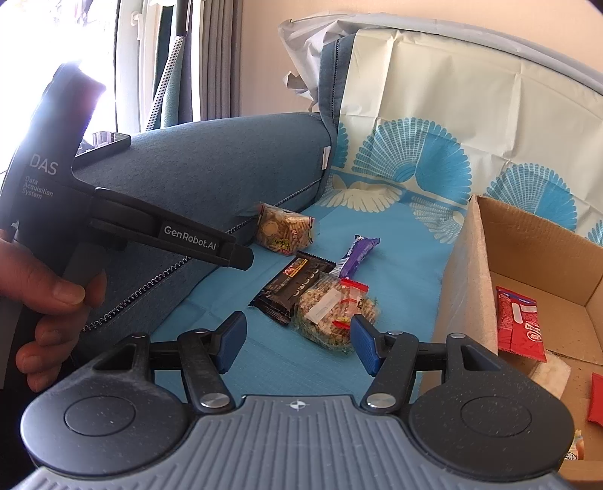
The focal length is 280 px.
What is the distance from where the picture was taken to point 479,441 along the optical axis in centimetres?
3.7

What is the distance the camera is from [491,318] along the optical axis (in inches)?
4.92

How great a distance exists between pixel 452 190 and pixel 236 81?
2.677ft

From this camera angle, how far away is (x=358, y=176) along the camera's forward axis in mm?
600

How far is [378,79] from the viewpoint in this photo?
0.523 m

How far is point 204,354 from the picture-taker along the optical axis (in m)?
0.079

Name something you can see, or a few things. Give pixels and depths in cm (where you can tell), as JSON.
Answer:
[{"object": "red-tied candy pack", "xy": [352, 300], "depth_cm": 26.4}, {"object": "purple bar", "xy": [358, 255], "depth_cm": 36.0}, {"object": "cardboard box", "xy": [472, 287]}, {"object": "red packet", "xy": [518, 324], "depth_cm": 21.7}, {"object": "blue sofa armrest", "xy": [210, 166], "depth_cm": 31.5}, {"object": "black chocolate bar", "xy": [292, 288], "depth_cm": 31.2}]

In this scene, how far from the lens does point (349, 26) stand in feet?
1.695

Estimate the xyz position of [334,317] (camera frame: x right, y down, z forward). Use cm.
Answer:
(3.4, 6.1, 26.4)

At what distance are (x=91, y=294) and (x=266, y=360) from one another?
163mm

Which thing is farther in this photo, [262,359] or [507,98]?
[507,98]

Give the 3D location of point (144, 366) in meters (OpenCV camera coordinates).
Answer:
(-0.044, 0.032, 0.067)

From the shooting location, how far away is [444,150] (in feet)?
1.673

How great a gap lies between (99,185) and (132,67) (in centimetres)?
89.0

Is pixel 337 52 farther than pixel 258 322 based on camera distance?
Yes

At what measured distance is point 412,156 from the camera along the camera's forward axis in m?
0.534

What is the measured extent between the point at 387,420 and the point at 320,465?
0.059 ft

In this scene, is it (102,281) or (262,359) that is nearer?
(102,281)
